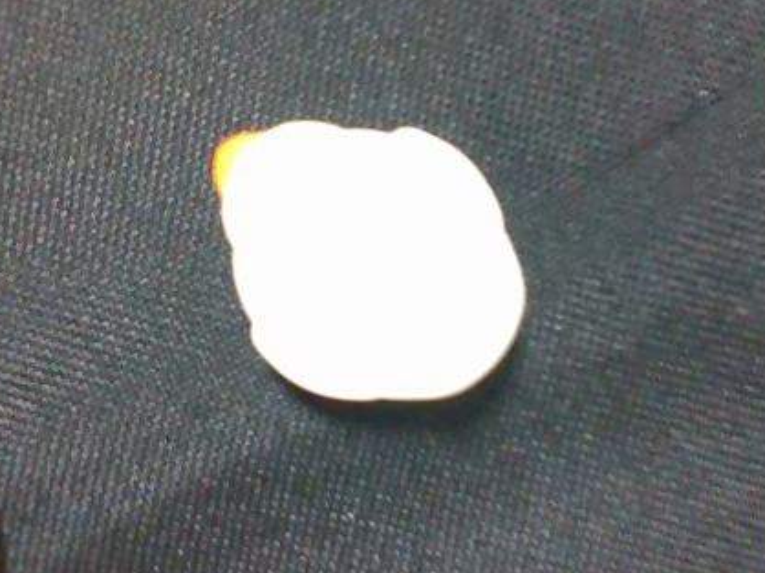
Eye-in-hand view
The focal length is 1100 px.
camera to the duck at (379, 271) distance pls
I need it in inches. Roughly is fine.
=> From the lens, the duck at (379, 271) is about 7 inches away.
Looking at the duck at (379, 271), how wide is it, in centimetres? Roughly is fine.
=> The real width of the duck at (379, 271) is roughly 5 centimetres.
